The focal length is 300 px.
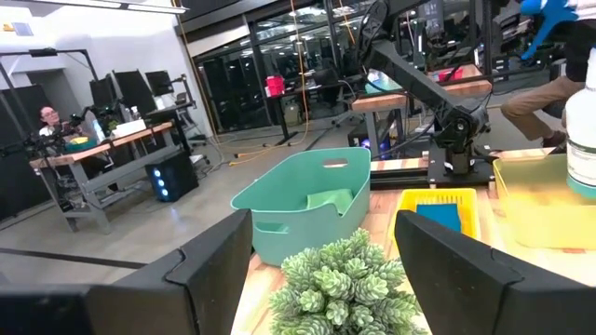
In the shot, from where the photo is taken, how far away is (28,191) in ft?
13.840

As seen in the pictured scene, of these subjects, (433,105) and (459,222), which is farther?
(433,105)

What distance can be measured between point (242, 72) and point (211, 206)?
304.1 centimetres

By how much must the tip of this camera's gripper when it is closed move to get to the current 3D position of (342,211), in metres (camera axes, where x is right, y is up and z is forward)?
(0.072, -0.061, 0.476)

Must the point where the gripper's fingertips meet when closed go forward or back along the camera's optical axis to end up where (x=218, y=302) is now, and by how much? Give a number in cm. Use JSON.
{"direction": "back", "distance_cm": 3.7}

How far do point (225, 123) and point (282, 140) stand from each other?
1.387 m

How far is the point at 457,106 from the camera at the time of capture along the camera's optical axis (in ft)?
1.894

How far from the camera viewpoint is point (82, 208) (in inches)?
127.30

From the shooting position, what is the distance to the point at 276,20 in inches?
192.49

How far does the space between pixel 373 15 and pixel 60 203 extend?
3817 mm

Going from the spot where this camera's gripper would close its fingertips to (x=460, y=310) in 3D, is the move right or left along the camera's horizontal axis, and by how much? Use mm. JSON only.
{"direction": "right", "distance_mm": 28}

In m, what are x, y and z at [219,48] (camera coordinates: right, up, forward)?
(-1.431, 2.161, 5.334)

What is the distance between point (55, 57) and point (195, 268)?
4858 mm

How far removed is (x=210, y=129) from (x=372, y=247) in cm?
571.2

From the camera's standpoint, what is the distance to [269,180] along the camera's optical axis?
0.610 metres

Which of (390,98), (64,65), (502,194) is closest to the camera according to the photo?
(502,194)

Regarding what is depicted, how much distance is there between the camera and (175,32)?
17.248ft

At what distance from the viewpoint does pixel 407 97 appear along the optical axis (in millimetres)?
1799

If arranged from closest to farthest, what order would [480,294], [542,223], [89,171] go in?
[480,294]
[542,223]
[89,171]

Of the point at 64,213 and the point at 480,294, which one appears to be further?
the point at 64,213

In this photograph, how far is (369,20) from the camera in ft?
2.058

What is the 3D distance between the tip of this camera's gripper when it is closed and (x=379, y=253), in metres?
0.179

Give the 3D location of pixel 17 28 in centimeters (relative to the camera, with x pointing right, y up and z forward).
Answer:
(-348.5, 175.4, 369.2)

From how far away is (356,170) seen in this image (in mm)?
644

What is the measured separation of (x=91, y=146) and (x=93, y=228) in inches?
36.94

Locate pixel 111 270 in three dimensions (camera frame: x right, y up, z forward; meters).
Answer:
(-1.489, -0.790, 2.359)

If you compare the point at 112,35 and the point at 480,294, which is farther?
the point at 112,35
